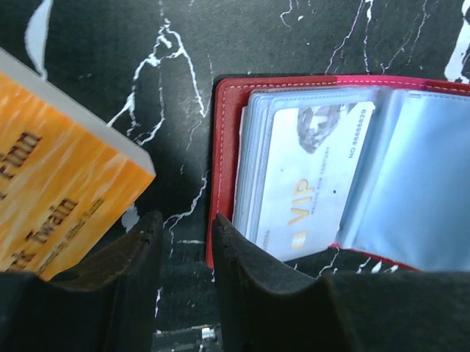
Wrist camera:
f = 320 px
Figure out the distance from the fingertips to the red card holder at [233, 89]. (in cm)
6.1 centimetres
How much does the wrist need to advance for the fingertips to be even with the pale credit card at [318, 132]? (in cm)
2.5 centimetres
Does the hand's line of travel pass the pale credit card at [318, 132] at a distance of 4.4 centimetres or less? (Y/N)
N
How much left-right adjustment before the fingers are lined up with the orange booklet at [15, 177]? (in cm)
left 5.9 centimetres
The orange booklet at [15, 177] — depth? (in cm)
11.1 centimetres
